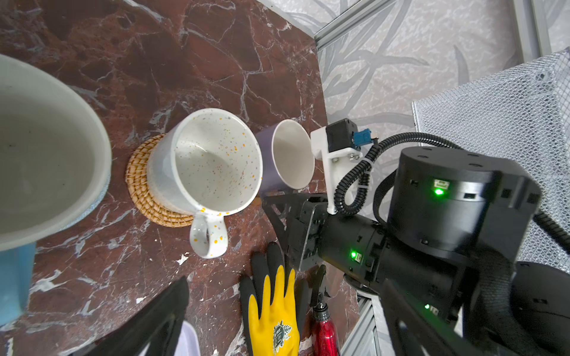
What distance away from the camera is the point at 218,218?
184mm

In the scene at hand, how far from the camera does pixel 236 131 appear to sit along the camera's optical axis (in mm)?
208

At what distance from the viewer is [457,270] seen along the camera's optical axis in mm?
133

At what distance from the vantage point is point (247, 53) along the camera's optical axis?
353 mm

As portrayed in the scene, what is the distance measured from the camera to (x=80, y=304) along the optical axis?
17.4 cm

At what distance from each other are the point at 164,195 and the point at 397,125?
0.520m

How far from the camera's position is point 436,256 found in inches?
5.13

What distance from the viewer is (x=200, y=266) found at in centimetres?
25.2

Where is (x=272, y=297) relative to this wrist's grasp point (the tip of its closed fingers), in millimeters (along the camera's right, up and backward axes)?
(-17, -116, -205)

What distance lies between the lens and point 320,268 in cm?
41.6

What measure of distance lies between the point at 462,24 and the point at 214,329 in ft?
2.174

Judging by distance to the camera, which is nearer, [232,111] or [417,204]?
[417,204]

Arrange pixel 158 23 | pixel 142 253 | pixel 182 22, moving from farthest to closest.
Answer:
pixel 182 22
pixel 158 23
pixel 142 253

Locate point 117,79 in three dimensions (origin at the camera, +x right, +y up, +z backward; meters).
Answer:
(-0.177, 0.098, -0.213)

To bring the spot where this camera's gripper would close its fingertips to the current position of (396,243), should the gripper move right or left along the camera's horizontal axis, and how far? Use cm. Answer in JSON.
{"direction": "right", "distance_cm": 9.1}

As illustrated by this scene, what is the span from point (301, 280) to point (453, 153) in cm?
31.1

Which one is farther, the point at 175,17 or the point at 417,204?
the point at 175,17

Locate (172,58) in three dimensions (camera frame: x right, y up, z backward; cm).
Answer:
(-14.4, 14.2, -25.7)

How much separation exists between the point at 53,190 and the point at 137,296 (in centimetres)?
11.8

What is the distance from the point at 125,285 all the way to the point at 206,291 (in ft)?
0.293

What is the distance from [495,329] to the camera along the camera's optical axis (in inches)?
4.41

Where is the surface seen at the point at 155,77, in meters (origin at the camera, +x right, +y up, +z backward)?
(-0.155, 0.112, -0.240)

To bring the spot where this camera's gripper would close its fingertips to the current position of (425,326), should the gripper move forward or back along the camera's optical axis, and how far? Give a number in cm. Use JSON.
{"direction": "back", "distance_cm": 2.9}

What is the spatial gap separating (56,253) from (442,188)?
29.4 centimetres

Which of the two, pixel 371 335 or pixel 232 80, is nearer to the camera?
pixel 232 80

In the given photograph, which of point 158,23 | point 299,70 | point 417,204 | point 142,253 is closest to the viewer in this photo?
point 417,204

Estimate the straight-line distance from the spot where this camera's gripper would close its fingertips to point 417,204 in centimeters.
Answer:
10.0
